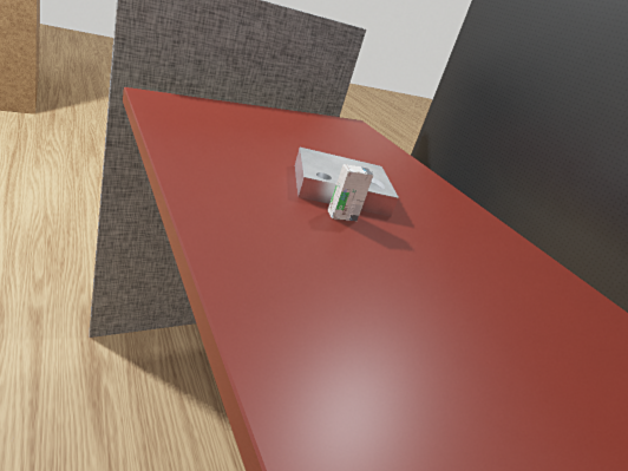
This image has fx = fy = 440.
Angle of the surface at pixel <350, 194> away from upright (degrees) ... 0
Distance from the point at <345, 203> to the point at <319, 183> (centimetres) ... 5.4
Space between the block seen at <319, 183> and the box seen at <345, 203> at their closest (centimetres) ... 1.7
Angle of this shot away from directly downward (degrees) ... 60
